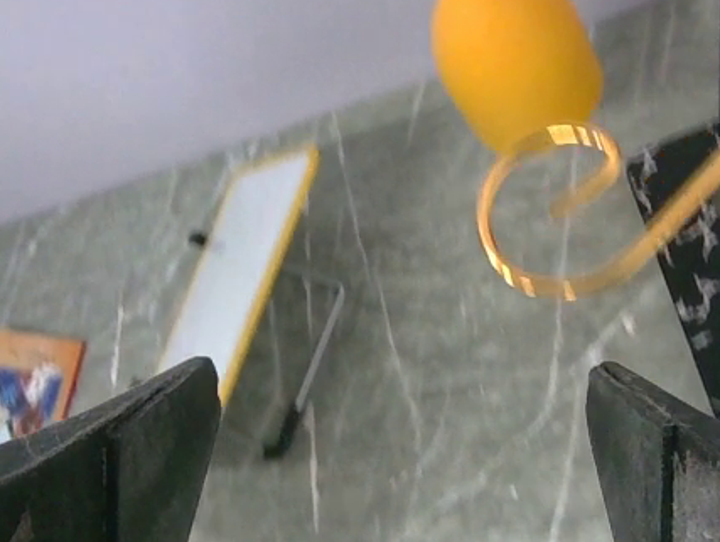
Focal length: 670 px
Q1. Estimate the camera's range to the point at (665,78). Report lengths in inches.
A1. 19.0in

Q2. Which one is less deep in the scene, the point at (513,173) or the point at (154,504)?
A2. the point at (154,504)

Q3. What's the 3D distance the point at (513,173) to the point at (155,90)? Report lengths in inches.
A3. 12.6in

Q4. At what distance from the camera does the point at (191,286) appear? Report lengths in inches.
A4. 23.9in

Q5. Say whether the point at (393,88) sits closer to the lens than the point at (471,536) does. Write 1 for yes and 0 for no.
A5. 0

Q6. Quick one: depth of the point at (155,90)? Report lengths in inches.
A6. 23.7in

